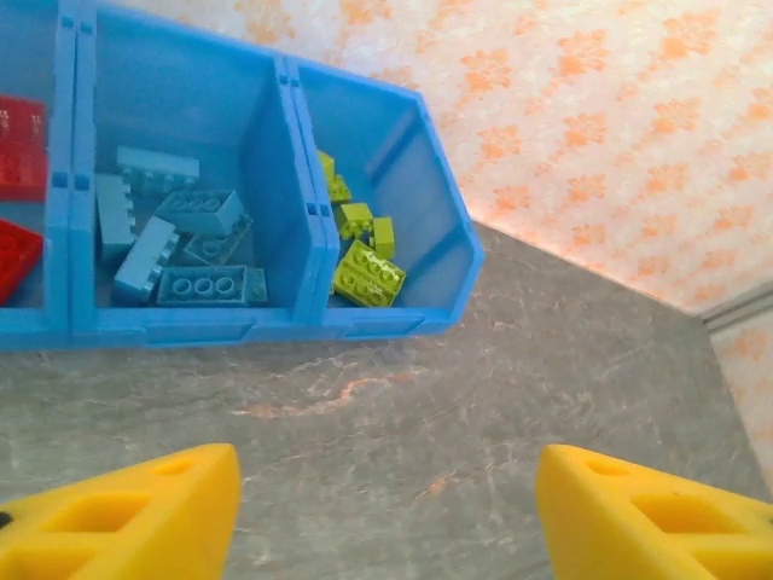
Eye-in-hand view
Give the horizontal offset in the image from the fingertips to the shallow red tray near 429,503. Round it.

no shallow red tray visible

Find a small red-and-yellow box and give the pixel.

not in this picture

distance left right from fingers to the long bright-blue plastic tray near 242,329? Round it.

0.10 meters left

